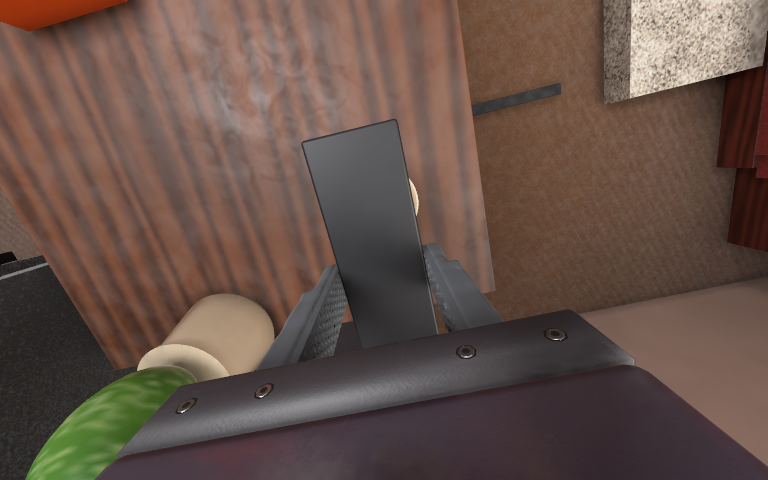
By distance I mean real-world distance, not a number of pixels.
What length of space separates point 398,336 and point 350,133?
0.433 ft

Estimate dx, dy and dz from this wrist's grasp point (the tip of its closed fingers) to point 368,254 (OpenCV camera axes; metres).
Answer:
(-0.010, -0.012, -0.017)

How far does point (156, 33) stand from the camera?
347 mm

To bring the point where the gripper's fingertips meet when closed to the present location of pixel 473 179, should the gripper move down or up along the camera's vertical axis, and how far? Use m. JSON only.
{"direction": "up", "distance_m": 0.110}

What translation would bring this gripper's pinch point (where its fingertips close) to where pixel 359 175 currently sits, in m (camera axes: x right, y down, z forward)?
(-0.014, -0.057, -0.031)

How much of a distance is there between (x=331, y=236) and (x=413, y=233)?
0.05 meters

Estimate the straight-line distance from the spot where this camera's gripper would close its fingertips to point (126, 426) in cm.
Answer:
29.0

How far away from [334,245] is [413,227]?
0.162ft

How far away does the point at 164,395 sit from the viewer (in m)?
0.29

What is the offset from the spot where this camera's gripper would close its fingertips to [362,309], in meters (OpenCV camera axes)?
(-0.014, 0.025, -0.007)

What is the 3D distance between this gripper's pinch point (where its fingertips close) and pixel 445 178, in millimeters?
257

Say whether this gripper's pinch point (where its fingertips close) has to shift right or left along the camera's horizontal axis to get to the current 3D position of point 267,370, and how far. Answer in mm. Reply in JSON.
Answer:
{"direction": "left", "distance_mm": 32}

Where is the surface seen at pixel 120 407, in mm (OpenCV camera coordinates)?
(-252, 160, 259)

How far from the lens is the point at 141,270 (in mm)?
440

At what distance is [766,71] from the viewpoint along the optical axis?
3.113 feet

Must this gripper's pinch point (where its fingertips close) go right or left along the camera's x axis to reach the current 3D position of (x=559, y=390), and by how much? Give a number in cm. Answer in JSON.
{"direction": "right", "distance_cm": 3.1}

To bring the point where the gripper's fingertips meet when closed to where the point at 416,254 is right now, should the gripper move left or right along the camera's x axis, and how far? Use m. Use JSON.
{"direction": "right", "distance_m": 0.020}

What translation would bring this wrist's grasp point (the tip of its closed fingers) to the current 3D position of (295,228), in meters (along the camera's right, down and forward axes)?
(-0.138, -0.039, 0.236)

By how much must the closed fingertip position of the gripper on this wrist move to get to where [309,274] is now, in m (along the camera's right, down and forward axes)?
(-0.122, 0.036, 0.258)

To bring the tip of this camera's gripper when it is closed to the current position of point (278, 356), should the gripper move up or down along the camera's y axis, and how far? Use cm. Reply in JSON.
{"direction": "down", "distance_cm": 2.1}
